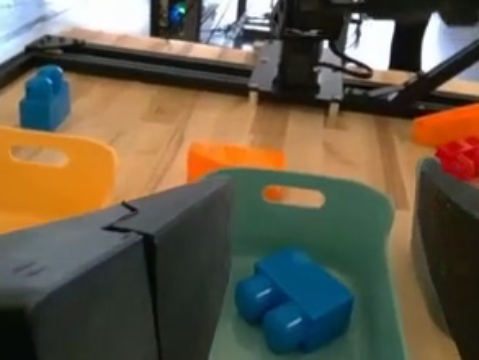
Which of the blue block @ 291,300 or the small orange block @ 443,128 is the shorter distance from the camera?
The blue block.

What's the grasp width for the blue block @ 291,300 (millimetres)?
72 millimetres.

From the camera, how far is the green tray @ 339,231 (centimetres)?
41.1 centimetres.

